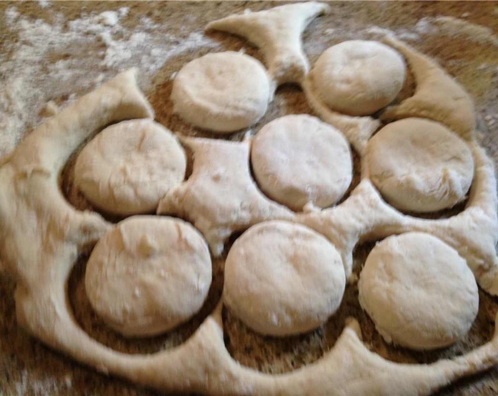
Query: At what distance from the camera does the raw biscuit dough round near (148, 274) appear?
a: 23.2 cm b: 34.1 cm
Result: b
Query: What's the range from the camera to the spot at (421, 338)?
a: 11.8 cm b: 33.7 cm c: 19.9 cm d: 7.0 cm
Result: b
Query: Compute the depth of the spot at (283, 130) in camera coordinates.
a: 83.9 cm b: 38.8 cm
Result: b
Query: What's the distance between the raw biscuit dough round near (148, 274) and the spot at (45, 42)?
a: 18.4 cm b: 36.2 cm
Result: a
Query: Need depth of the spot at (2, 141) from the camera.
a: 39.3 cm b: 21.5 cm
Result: a
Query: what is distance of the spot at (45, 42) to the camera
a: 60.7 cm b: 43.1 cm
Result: b
